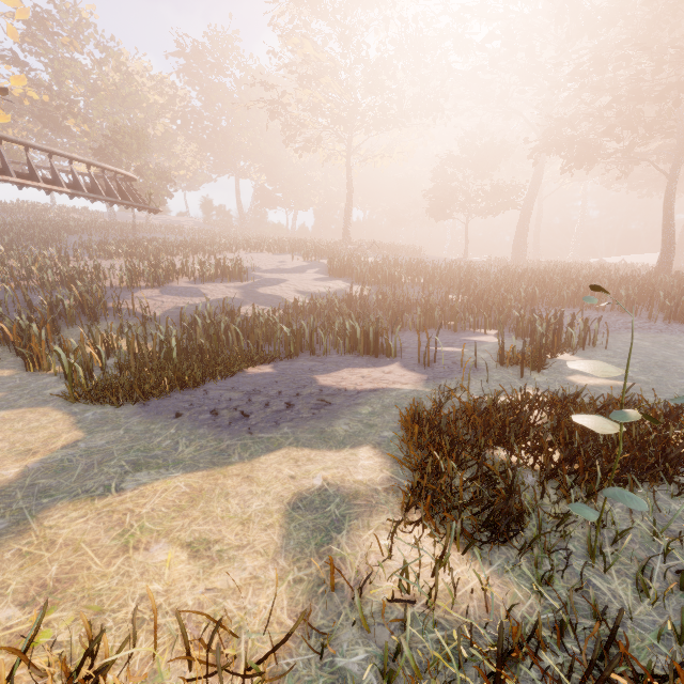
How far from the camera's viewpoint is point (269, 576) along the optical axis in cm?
290

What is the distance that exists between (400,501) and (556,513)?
62.4 inches

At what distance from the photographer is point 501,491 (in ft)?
11.1

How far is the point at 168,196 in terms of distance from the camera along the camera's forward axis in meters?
41.3

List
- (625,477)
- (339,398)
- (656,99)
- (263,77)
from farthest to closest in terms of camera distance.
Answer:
1. (263,77)
2. (656,99)
3. (339,398)
4. (625,477)

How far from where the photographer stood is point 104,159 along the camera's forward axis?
37500mm

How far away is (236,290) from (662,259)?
2963 centimetres

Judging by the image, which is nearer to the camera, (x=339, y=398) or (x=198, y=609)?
(x=198, y=609)

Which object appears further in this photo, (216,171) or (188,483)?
(216,171)

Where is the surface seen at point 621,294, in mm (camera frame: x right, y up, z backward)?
(15118, 2573, -18500)

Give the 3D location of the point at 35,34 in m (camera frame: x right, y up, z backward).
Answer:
(-38.55, 38.69, -43.06)

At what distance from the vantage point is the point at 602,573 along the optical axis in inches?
114

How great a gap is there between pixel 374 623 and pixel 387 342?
27.1ft

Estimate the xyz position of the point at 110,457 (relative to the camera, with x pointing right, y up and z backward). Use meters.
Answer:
(-3.25, -1.63, -4.80)

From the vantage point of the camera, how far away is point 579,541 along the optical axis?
10.6ft

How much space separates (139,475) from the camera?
4367 millimetres

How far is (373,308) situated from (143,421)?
41.0 ft

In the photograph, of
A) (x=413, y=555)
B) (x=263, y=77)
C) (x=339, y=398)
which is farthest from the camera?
(x=263, y=77)

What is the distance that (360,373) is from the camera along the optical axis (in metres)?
8.59

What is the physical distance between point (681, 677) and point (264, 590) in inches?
105

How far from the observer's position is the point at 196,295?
1702cm

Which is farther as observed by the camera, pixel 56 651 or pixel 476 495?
pixel 476 495

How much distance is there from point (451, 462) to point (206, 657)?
2960 mm
